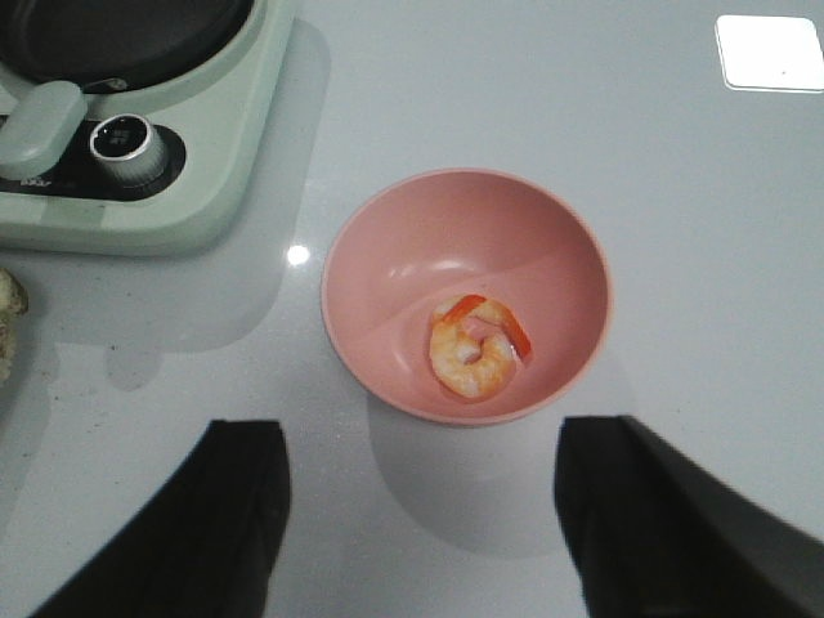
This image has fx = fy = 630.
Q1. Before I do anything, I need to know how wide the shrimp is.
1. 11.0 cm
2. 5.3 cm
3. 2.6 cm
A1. 2

